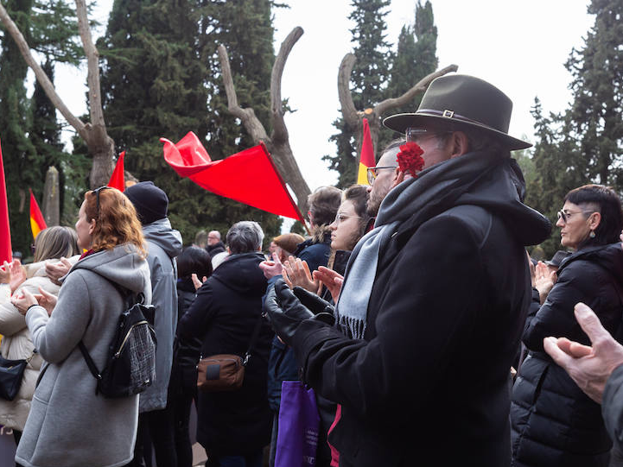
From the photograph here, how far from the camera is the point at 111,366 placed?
150 inches

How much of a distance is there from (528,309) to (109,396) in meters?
2.08

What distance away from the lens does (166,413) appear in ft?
19.5

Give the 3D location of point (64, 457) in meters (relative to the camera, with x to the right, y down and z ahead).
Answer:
(-1.08, 0.99, 3.72)

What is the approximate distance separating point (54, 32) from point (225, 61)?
11.9 meters

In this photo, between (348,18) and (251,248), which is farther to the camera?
(348,18)

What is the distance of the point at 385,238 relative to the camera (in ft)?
8.10

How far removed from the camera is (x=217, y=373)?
5268 mm

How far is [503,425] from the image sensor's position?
94.7 inches

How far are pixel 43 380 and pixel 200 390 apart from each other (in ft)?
5.31

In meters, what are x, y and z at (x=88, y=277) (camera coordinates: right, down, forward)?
(-0.99, 0.20, 3.77)

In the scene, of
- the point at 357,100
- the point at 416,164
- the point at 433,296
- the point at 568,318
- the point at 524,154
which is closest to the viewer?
the point at 433,296

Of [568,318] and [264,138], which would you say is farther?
[264,138]

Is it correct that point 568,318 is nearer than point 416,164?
No

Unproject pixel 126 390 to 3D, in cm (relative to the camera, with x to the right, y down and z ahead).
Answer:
(-83, 71, 379)

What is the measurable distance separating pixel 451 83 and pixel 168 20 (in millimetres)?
26115

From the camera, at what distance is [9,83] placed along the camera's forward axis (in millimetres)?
23336

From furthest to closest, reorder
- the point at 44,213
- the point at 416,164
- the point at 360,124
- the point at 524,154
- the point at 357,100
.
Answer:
1. the point at 524,154
2. the point at 357,100
3. the point at 44,213
4. the point at 360,124
5. the point at 416,164

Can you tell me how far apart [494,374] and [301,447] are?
5.73 feet

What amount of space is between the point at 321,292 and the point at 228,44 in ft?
79.7

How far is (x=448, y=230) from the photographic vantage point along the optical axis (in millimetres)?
2177

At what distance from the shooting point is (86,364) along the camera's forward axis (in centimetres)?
381

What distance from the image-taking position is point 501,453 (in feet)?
7.86
